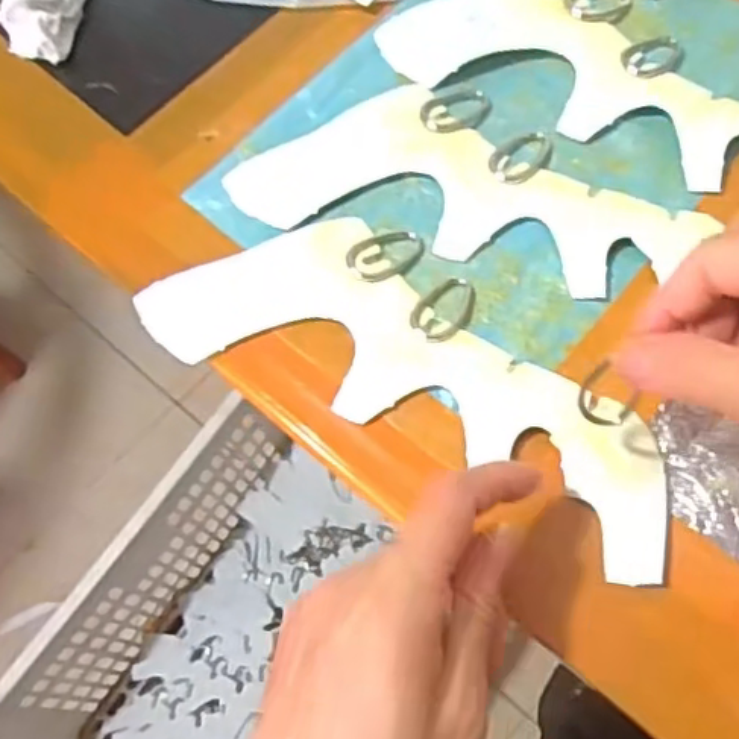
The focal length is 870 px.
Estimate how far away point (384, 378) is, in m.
0.341
